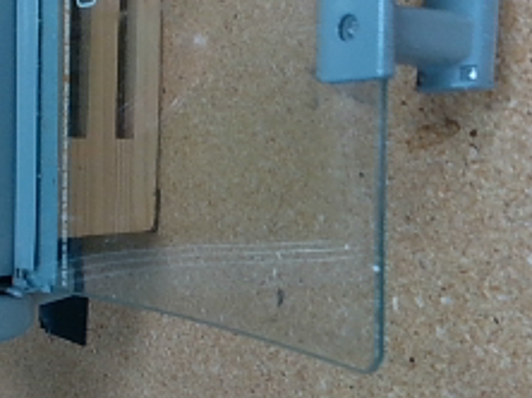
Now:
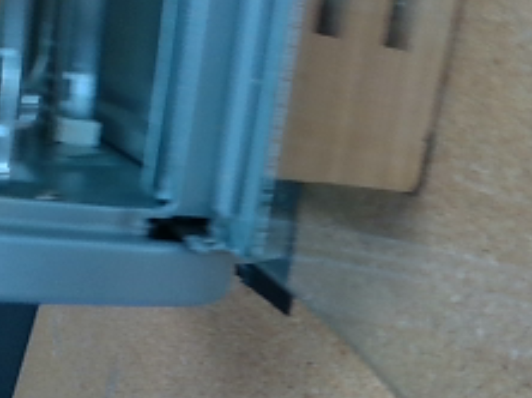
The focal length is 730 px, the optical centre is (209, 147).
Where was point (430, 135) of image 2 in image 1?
[156, 190]
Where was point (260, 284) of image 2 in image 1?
[60, 329]
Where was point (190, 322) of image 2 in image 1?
[8, 380]
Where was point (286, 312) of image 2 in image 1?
[83, 344]
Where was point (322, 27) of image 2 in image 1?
[72, 131]
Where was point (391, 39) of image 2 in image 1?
[120, 133]
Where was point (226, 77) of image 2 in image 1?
[10, 176]
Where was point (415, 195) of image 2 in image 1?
[154, 232]
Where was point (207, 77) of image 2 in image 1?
out of view
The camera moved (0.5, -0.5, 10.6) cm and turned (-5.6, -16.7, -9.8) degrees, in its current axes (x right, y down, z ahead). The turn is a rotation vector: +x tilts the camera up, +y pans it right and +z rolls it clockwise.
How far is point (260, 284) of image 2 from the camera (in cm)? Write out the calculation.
Match in image 1: (60, 329)
Lens distortion: small
Corrected for the turn = (60, 329) rotated by (5.6, 16.7, 9.8) degrees = (253, 243)
Disparity in y = 243 - 284 = -41 px
Pixels from centre = 243 - 147 = 96 px
Depth = (focal length × move down - pixels from centre × move ahead) / disparity = (730 × (-0.5) - 96 × 10.6) / (-41) = (-365 - 1017.6) / (-41) = -1382.6 / (-41) = 33.7 cm
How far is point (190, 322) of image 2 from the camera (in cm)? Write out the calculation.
Match in image 1: (8, 380)
Lens distortion: small
Corrected for the turn = (8, 380) rotated by (5.6, 16.7, 9.8) degrees = (199, 278)
Disparity in y = 278 - 322 = -44 px
Pixels from centre = 278 - 147 = 131 px
Depth = (focal length × move down - pixels from centre × move ahead) / disparity = (730 × (-0.5) - 131 × 10.6) / (-44) = (-365 - 1388.6) / (-44) = -1753.6 / (-44) = 39.9 cm
